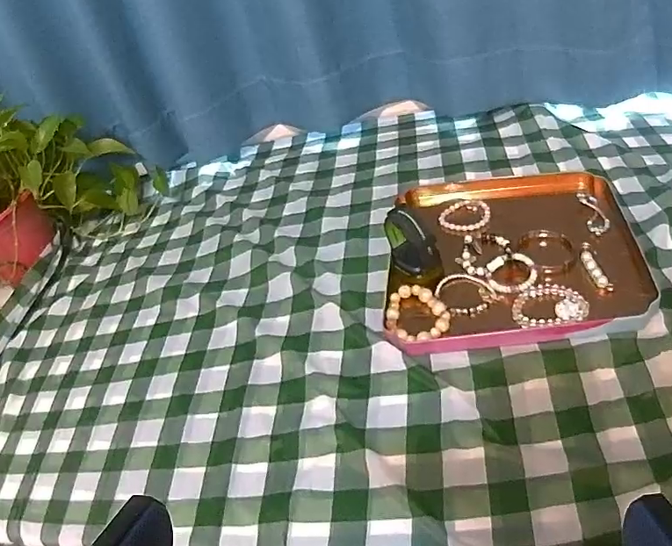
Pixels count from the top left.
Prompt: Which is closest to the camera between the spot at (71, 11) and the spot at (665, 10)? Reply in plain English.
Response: Of the spot at (71, 11) and the spot at (665, 10), the lower depth value goes to the spot at (665, 10).

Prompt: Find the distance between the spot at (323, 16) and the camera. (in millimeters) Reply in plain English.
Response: The photo places the spot at (323, 16) at a depth of 720 millimeters.

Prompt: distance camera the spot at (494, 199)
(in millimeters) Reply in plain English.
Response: The distance from the camera to the spot at (494, 199) is 611 millimeters.

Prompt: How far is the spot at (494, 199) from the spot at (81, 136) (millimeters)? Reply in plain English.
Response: The straight-line distance between the spot at (494, 199) and the spot at (81, 136) is 664 millimeters.

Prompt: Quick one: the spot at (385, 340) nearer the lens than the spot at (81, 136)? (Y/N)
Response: Y

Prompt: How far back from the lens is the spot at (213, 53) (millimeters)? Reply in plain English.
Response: In camera coordinates, the spot at (213, 53) has a depth of 779 millimeters.

